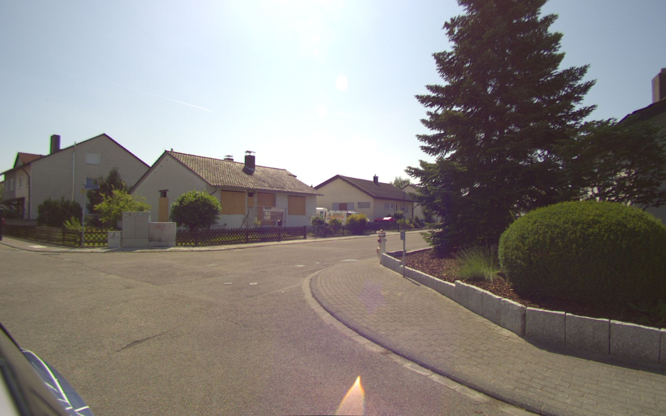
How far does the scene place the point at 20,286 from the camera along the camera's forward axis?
7.11 metres

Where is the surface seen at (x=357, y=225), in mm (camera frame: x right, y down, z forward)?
(2482, 1541, 28920)

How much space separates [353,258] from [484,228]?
458 cm

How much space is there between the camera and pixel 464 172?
1035 cm

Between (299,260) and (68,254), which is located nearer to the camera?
(299,260)

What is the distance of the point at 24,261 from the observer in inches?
438

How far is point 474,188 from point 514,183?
5.03 feet

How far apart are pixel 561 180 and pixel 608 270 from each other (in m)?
5.50

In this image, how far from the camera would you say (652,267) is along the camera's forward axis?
4.40 meters

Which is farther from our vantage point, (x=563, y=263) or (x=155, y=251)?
(x=155, y=251)

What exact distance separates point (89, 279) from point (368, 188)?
37662mm

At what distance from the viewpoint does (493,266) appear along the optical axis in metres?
6.89

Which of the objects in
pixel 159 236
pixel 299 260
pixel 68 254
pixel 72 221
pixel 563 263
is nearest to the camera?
pixel 563 263

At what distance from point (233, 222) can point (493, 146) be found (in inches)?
724

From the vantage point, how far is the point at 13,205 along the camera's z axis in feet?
124

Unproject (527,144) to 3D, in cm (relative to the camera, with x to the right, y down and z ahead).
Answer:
(526, -159, 911)

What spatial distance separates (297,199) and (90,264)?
66.1 ft

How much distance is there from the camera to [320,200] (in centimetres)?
4573

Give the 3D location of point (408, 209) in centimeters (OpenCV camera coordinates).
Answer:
(1184, 32, 5078)

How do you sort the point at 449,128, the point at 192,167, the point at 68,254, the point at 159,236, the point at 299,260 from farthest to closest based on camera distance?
the point at 192,167 > the point at 159,236 > the point at 68,254 > the point at 449,128 > the point at 299,260

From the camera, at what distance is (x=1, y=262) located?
36.2 feet

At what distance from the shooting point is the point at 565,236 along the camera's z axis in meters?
4.94

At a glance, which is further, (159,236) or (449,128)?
(159,236)
